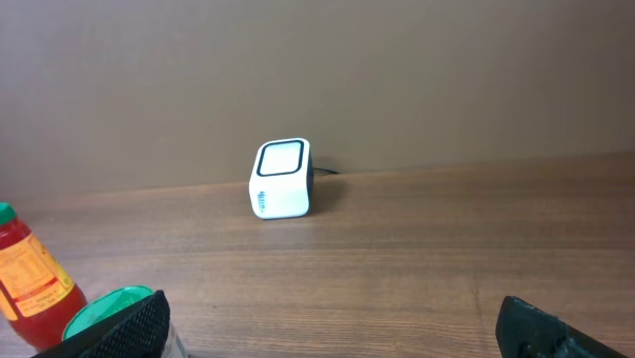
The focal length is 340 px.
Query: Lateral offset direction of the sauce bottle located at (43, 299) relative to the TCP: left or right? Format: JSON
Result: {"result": "left"}
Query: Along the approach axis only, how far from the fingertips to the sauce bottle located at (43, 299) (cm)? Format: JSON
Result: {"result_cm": 18.1}
